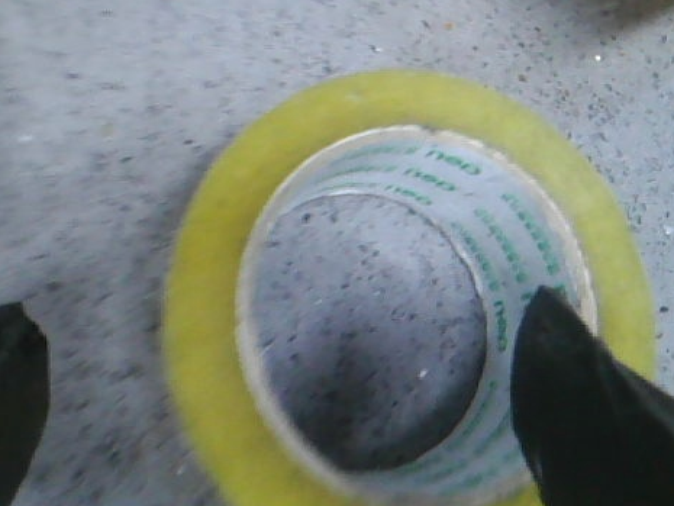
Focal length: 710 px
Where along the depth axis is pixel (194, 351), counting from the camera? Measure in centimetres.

Estimated at 13.8 centimetres.

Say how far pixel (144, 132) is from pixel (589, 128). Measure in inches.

Roughly 5.6 inches in a straight line.

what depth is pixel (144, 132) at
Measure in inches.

Pixel (144, 132) sits about 7.7 inches away.

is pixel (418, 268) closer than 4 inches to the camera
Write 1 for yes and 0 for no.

0

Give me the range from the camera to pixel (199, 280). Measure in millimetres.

It's about 141 millimetres away.

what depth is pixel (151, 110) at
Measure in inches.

That's 7.8 inches.

